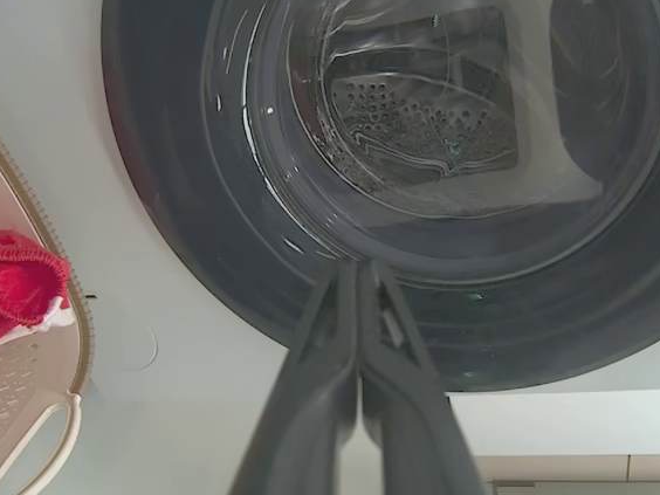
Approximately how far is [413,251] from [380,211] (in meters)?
0.043

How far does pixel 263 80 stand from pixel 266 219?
106 mm

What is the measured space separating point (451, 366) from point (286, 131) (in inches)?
8.60

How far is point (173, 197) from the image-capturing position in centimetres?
41.8

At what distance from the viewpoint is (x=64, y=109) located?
0.429 m

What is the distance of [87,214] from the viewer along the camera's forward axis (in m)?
0.487

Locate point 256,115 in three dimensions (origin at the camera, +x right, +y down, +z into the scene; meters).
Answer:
(-0.055, -0.099, 0.433)

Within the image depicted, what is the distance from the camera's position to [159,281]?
20.47 inches

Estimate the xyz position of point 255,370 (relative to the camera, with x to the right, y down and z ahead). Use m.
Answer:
(-0.070, 0.117, 0.571)

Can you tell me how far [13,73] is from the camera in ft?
1.367

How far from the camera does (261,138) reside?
1.440ft

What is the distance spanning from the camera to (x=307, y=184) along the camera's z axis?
463 mm

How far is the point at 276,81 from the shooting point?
1.418 feet

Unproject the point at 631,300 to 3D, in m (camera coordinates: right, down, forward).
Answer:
(0.204, 0.036, 0.390)

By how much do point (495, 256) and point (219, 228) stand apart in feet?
0.700

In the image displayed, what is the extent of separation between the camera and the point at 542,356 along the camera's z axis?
41.3 cm
